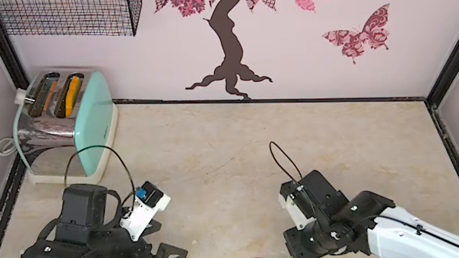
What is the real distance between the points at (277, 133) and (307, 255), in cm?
47.2
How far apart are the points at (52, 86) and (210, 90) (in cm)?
43.9
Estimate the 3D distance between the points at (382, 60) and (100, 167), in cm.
82.0
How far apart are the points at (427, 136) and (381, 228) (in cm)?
71.0
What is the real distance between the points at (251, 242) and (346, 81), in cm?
57.2
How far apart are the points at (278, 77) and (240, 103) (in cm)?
13.3
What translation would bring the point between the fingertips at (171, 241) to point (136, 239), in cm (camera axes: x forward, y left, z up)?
-9.1, 4.8, 2.5
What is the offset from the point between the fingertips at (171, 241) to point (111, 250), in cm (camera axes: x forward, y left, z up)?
-11.7, 8.4, 1.5
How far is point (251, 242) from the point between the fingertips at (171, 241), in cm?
23.8
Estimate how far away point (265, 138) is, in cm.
115.7
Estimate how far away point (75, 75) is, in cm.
103.1
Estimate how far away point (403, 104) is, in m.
1.230
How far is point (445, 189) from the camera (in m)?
1.047
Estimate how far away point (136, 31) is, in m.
0.895
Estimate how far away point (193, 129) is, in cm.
117.8
